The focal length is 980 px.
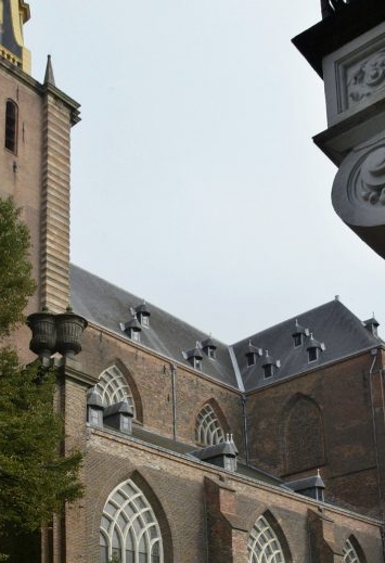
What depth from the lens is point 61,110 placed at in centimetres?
3799

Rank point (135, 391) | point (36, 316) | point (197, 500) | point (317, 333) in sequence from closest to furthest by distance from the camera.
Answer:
1. point (36, 316)
2. point (197, 500)
3. point (135, 391)
4. point (317, 333)

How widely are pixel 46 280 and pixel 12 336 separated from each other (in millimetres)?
3306

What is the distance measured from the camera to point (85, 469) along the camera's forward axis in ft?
85.5

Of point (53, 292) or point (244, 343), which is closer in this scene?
point (53, 292)

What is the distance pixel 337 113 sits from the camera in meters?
3.67

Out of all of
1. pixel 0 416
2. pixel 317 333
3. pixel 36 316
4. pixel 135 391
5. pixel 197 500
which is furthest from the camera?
pixel 317 333

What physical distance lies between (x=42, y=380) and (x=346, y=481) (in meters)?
23.1

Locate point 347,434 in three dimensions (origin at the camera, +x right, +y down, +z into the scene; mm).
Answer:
(6833, 6726, 44669)

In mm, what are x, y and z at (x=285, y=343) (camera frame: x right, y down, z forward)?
(4758, 3135, 51216)

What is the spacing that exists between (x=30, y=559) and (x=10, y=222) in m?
8.11

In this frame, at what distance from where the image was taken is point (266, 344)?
52744 millimetres

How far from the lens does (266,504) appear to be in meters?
34.7

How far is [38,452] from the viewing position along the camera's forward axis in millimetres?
21260

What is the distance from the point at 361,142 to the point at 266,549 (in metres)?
32.7

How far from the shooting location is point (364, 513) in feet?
140

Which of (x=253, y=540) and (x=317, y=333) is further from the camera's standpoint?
(x=317, y=333)

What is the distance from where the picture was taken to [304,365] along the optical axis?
4818 cm

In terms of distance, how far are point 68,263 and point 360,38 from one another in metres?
33.0

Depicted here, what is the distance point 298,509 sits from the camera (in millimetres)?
36783

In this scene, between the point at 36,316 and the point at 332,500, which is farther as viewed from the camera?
the point at 332,500

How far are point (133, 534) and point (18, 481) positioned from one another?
8.52m

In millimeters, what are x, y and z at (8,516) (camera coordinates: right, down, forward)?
(-3846, 4884, 20674)
